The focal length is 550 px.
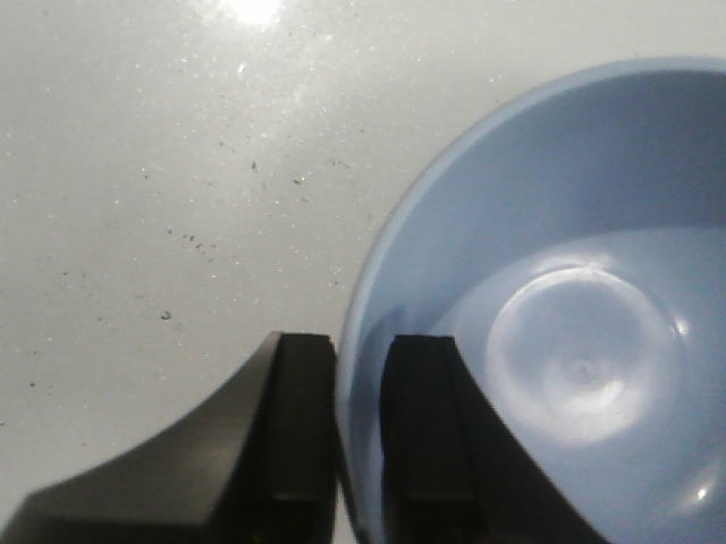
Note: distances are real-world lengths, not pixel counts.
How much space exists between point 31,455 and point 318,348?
105mm

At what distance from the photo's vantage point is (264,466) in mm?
78

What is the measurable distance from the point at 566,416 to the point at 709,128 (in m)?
0.08

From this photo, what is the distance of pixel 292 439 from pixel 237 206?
93 millimetres

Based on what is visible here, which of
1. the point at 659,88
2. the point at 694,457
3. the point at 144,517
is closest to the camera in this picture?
the point at 144,517

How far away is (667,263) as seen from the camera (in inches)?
5.80

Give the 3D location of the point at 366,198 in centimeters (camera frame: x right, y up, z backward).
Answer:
(0.1, 1.4, -16.4)

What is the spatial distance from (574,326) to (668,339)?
0.085ft

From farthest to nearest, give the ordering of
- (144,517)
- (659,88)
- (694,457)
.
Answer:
(694,457), (659,88), (144,517)

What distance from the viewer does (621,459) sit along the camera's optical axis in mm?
149

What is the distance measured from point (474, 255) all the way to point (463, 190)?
23 mm

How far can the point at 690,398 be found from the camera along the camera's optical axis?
0.15 m

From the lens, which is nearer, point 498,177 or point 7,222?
point 498,177

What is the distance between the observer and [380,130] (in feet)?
0.54

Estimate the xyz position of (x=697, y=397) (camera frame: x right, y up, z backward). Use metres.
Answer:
(0.090, -0.041, -0.152)

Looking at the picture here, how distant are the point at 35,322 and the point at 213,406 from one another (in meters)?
0.10

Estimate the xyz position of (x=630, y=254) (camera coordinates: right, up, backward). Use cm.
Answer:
(7.1, -0.2, -14.9)

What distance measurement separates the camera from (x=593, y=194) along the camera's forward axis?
13.9cm

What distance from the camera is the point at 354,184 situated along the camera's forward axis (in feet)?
0.54

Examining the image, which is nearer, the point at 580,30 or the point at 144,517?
the point at 144,517

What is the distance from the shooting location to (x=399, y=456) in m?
0.08

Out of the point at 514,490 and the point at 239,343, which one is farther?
the point at 239,343

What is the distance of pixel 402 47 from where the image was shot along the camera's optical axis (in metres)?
0.17
